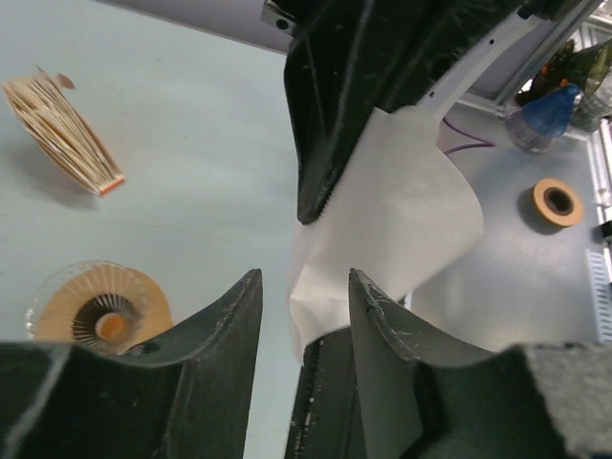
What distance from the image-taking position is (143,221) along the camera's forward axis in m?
0.566

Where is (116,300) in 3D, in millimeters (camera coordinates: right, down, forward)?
(-200, 71, 385)

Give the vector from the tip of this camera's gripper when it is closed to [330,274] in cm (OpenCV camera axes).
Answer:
(1.1, 0.1, 1.3)

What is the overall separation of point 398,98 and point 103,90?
675 mm

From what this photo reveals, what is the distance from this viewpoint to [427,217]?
15.6cm

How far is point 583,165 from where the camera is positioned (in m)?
0.788

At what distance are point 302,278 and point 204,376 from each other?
95mm

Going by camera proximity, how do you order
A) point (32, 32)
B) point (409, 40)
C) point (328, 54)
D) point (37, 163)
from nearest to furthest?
point (409, 40), point (328, 54), point (37, 163), point (32, 32)

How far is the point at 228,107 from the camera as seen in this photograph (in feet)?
2.247

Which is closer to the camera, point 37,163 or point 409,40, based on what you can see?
point 409,40

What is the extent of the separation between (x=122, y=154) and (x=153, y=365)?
646 millimetres

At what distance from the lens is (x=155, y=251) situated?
0.550 m

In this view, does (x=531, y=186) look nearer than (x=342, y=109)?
No

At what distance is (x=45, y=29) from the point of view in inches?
27.02

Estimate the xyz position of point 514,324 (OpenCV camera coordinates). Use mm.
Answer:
(335, 150, 603)

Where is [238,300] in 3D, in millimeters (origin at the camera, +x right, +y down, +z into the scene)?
(-20, 20, 108)

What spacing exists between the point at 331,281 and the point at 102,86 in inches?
26.79

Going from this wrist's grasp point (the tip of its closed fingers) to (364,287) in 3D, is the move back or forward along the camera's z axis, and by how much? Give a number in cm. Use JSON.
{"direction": "back", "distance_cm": 2.9}

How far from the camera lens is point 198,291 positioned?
0.538m

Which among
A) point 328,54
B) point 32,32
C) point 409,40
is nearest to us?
point 409,40

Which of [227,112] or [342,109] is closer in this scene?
[342,109]

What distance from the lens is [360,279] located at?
0.425ft

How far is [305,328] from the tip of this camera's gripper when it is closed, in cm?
2.6

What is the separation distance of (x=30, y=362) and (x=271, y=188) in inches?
23.77

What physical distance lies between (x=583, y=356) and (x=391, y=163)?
0.122 metres

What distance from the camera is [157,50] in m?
0.712

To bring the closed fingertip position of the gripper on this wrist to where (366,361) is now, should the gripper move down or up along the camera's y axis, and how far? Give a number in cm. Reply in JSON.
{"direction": "down", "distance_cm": 1.8}
